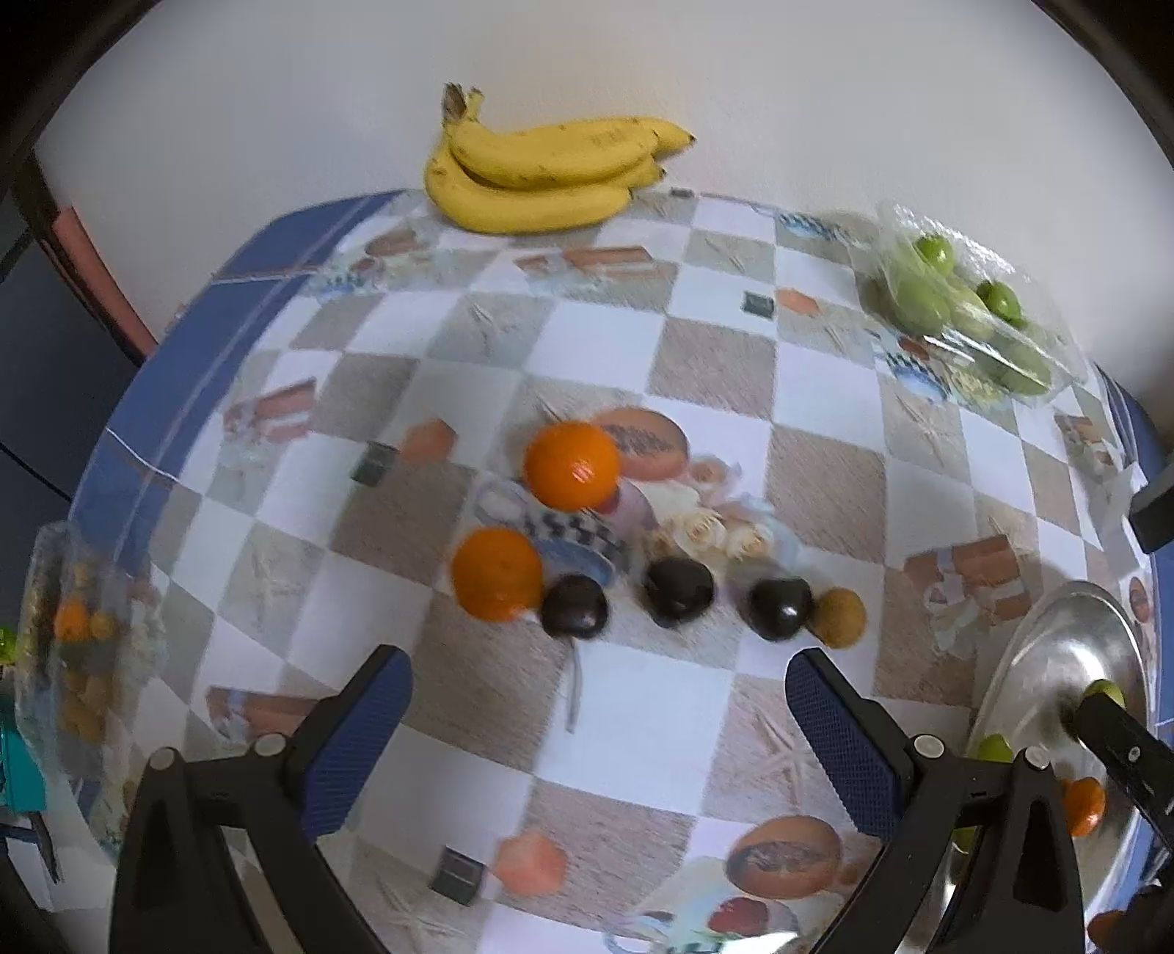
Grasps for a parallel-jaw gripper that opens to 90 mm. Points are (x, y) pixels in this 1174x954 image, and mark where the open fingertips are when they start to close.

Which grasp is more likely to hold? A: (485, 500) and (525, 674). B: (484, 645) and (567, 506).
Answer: A

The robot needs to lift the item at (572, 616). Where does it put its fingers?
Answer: [[511, 645], [528, 529]]

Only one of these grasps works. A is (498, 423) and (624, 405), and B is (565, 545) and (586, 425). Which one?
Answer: B

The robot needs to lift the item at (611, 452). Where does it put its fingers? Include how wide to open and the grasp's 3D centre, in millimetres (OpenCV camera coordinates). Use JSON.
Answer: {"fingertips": [[505, 494], [643, 467]], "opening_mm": 62, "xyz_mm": [-9, -16, 197]}

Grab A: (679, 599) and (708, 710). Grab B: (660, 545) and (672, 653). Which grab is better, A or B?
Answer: B

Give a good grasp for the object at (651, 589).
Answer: [[674, 680], [677, 521]]

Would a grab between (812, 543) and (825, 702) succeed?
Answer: Yes

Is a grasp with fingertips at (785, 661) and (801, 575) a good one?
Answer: Yes

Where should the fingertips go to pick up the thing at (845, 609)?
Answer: [[794, 673], [806, 564]]

